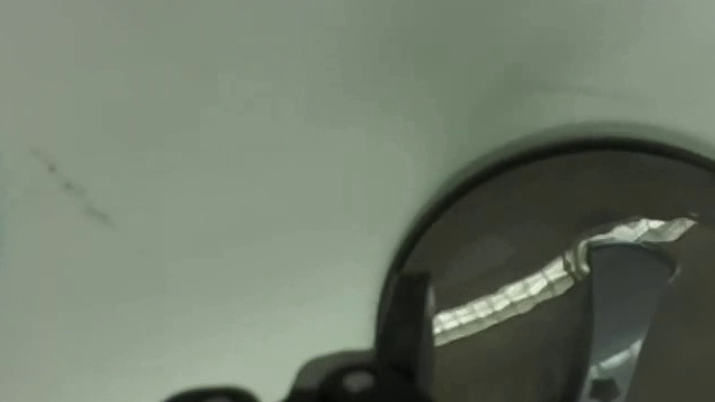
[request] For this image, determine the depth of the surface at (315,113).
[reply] ~0.196 m
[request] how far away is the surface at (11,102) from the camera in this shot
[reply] ~0.208 m
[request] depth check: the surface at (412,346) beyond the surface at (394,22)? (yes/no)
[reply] No
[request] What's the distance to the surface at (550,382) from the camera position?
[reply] ~0.206 m
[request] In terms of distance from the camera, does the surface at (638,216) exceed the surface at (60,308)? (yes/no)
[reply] No
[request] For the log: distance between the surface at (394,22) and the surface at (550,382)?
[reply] ~0.098 m
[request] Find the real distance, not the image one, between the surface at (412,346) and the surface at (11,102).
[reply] ~0.128 m
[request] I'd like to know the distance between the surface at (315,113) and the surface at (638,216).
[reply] ~0.080 m
